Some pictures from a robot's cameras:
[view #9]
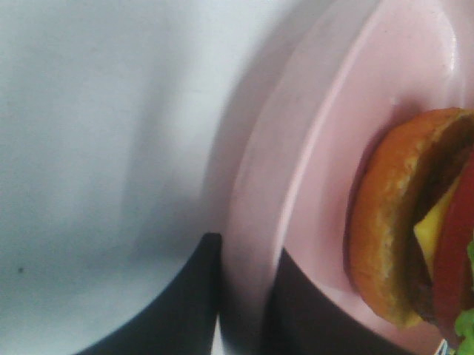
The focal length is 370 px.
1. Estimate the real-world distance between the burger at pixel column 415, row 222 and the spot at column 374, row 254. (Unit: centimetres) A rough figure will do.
~2 cm
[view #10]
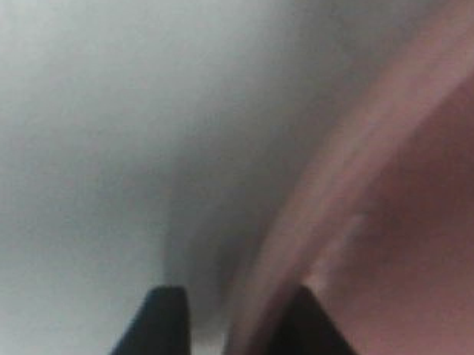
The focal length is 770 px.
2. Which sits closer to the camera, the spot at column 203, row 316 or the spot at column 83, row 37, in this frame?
the spot at column 83, row 37
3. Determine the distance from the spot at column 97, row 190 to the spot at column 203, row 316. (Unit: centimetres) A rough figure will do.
~3 cm
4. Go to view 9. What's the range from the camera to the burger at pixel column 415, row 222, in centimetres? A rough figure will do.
~14 cm
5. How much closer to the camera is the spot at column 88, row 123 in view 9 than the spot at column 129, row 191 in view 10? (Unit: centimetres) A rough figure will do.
2 cm
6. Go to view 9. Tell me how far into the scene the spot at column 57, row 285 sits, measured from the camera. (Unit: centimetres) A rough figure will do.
~10 cm
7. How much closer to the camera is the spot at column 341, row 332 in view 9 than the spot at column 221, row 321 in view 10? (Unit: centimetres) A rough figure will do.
6 cm
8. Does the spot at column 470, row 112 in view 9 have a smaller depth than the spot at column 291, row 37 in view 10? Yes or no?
no
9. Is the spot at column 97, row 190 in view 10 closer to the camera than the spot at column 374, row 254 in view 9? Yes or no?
yes
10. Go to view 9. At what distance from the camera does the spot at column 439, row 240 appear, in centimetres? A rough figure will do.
~13 cm
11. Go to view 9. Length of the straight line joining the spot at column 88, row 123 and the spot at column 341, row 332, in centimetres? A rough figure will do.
~8 cm
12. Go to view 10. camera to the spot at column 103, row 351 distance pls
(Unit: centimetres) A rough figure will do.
~13 cm
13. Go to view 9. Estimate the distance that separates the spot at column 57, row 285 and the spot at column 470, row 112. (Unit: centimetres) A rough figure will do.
~15 cm
